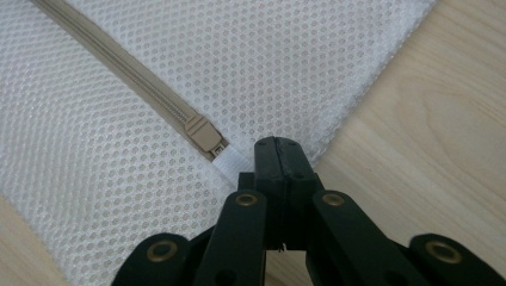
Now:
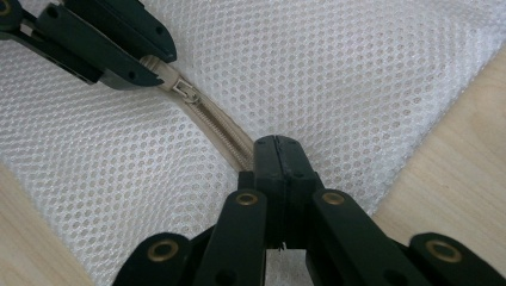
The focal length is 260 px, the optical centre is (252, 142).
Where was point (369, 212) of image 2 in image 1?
hidden
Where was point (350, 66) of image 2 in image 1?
[287, 54]
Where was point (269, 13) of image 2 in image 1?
out of view
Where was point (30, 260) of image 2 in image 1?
out of view
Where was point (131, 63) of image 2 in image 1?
moved
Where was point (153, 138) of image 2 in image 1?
[93, 121]
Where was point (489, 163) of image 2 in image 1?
[408, 149]
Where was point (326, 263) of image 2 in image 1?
on the gripper
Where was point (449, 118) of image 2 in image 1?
[376, 106]
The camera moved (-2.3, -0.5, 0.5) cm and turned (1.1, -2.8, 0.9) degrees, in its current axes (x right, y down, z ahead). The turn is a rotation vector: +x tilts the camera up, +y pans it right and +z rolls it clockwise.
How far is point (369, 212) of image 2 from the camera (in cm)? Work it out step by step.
Match in image 1: hidden, so can't triangulate
Estimated depth ≈ 10.1 cm
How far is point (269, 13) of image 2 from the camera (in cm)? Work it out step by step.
Match in image 1: out of view, so can't triangulate
Estimated depth ≈ 13.0 cm
